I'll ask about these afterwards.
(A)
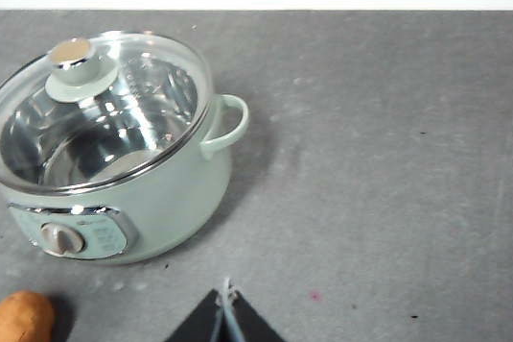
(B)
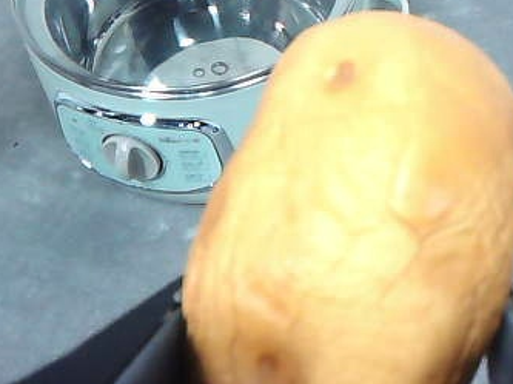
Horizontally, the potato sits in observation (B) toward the right.
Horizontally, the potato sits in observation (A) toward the left.
